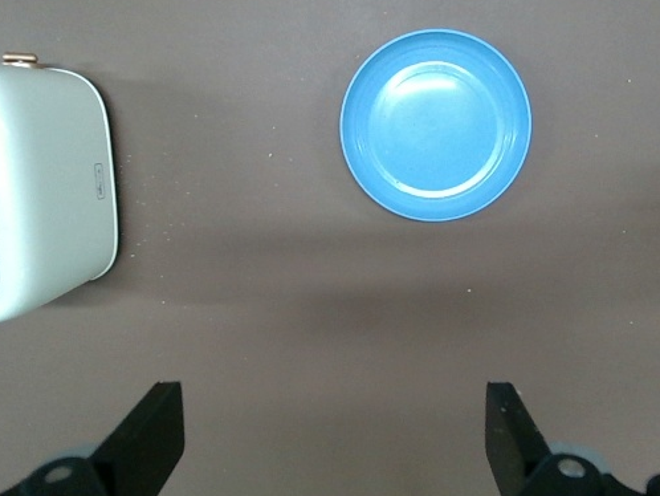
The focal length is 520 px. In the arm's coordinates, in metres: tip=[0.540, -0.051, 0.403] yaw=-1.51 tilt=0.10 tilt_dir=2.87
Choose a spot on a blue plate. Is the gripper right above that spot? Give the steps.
Blue plate: at (436, 118)
Going straight down, the gripper lands at: (371, 188)
Offset right in the image ≈ 0.070 m
Offset up in the image ≈ 0.072 m
Image right, in the arm's axes = (cos(yaw), sin(yaw)) = (cos(-1.51), sin(-1.51)) = (0.061, -0.998)
Image up, in the arm's axes = (-sin(yaw), cos(yaw)) = (0.998, 0.061)
Move = offset right · image right + offset up · image up = 0.070 · (0.061, -0.998) + 0.072 · (0.998, 0.061) = (0.076, -0.065) m
New position = tip + move = (0.540, -0.051) + (0.076, -0.065) = (0.616, -0.116) m
Distance to move = √(0.076² + (-0.065)²) = 0.100 m
Lined up (within 0.02 m)? 0.100 ≥ 0.02, so no
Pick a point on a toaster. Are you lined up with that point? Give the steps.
Toaster: at (29, 232)
Going straight down, the gripper lands at: (371, 188)
Offset right in the image ≈ -0.283 m
Offset up in the image ≈ -0.011 m
Image right, in the arm's axes = (cos(yaw), sin(yaw)) = (cos(-1.51), sin(-1.51)) = (0.061, -0.998)
Image up, in the arm's axes = (-sin(yaw), cos(yaw)) = (0.998, 0.061)
Move = offset right · image right + offset up · image up = -0.283 · (0.061, -0.998) + (-0.011) · (0.998, 0.061) = (-0.028, 0.282) m
New position = tip + move = (0.540, -0.051) + (-0.028, 0.282) = (0.512, 0.231) m
Distance to move = √((-0.028)² + 0.282²) = 0.283 m
Lined up (within 0.02 m)? 0.283 ≥ 0.02, so no
